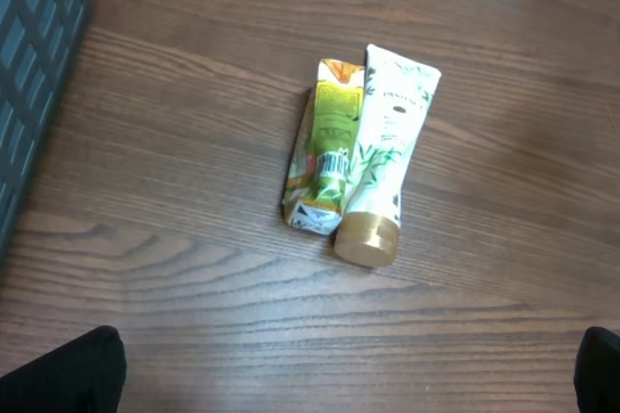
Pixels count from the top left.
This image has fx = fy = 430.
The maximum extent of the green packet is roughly 13.9cm.
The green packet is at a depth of 31.0cm.
